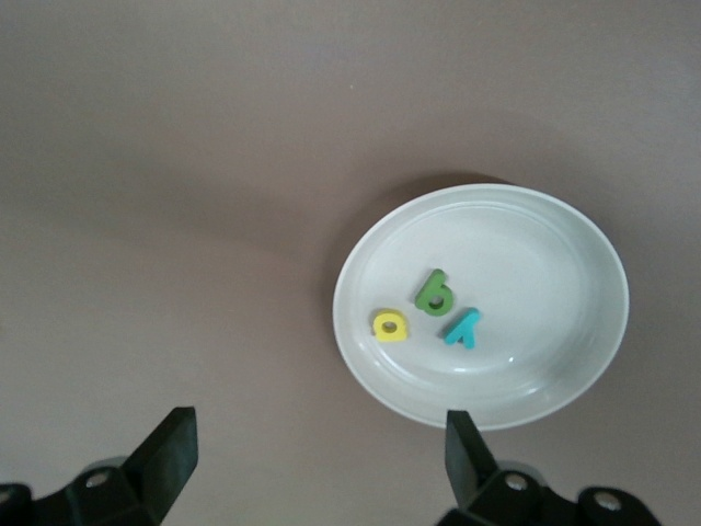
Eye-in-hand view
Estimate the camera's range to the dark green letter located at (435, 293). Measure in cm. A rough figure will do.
Around 30 centimetres.
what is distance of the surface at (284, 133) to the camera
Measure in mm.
Roughly 282 millimetres.
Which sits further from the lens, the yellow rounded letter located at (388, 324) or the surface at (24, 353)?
It's the surface at (24, 353).
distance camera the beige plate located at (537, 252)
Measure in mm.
That's 289 millimetres.
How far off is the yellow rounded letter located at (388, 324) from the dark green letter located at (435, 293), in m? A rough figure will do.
About 0.05 metres apart.
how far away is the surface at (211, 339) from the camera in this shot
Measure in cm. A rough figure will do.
36 centimetres from the camera.
